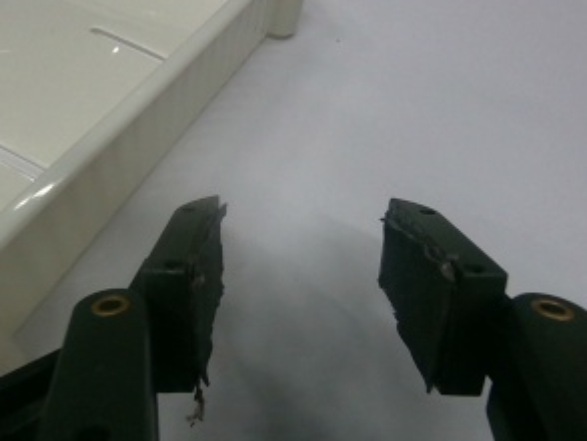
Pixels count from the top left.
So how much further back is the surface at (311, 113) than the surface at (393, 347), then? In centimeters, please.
4.3
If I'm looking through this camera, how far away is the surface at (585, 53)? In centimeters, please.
22.6
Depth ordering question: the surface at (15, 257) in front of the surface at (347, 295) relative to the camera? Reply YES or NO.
YES
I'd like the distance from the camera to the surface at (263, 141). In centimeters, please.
14.8
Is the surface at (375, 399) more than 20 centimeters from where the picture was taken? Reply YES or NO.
NO
